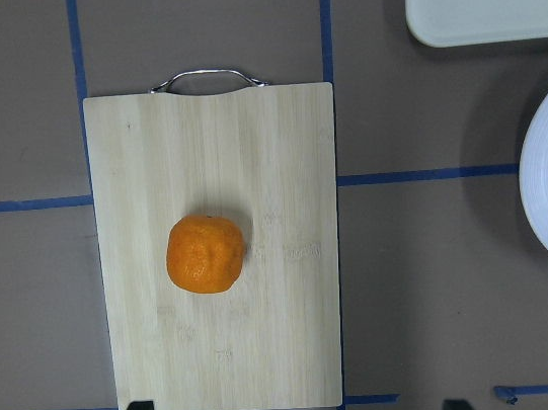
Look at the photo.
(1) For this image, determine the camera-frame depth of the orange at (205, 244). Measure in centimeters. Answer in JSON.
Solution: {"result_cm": 41.0}
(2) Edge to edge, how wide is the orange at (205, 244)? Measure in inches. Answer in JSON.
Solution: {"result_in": 2.7}
